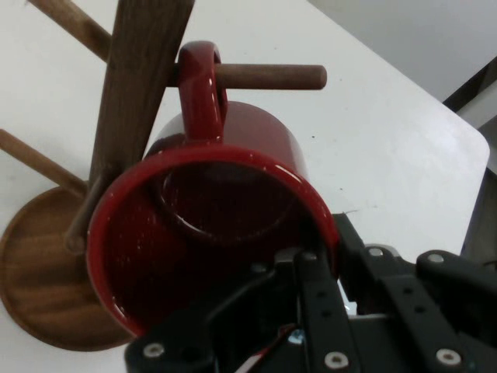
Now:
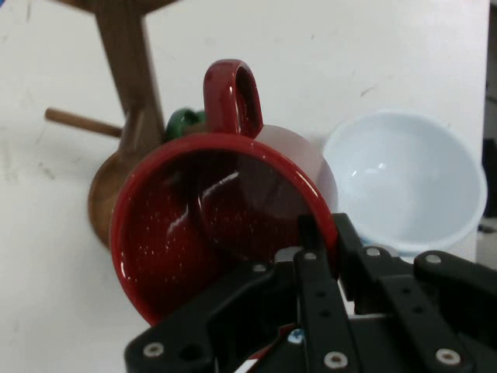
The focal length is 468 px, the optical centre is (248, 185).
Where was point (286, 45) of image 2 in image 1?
[291, 131]
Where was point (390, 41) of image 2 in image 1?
[392, 165]
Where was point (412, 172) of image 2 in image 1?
hidden
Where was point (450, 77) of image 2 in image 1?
[440, 224]
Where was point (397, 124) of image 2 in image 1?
hidden
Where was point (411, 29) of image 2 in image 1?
[415, 161]
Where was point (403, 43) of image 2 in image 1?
[404, 172]
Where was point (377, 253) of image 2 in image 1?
on the gripper
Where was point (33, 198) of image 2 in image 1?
out of view
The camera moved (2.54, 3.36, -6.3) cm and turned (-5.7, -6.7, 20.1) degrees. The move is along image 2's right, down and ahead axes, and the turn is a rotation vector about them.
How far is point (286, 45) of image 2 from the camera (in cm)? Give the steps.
Match in image 1: (291, 131)
Lens distortion: small
With the camera's turn undone = (291, 131) rotated by (5.7, 6.7, -20.1) degrees = (317, 61)
Disparity in x = 317 - 286 = 31 px
Pixels from centre = 317 - 248 = 69 px
Depth = (focal length × move right - pixels from centre × move ahead) / disparity = (468 × 2.54 - 69 × (-6.3)) / 31 = (1188.72 - (-434.7)) / 31 = 1623.42 / 31 = 52.4 cm
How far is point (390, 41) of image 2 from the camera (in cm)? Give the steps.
Match in image 1: (392, 165)
Lens distortion: small
With the camera's turn undone = (392, 165) rotated by (5.7, 6.7, -20.1) degrees = (431, 56)
Disparity in x = 431 - 390 = 41 px
Pixels from centre = 431 - 248 = 183 px
Depth = (focal length × move right - pixels from centre × move ahead) / disparity = (468 × 2.54 - 183 × (-6.3)) / 41 = (1188.72 - (-1152.9)) / 41 = 2341.62 / 41 = 57.1 cm
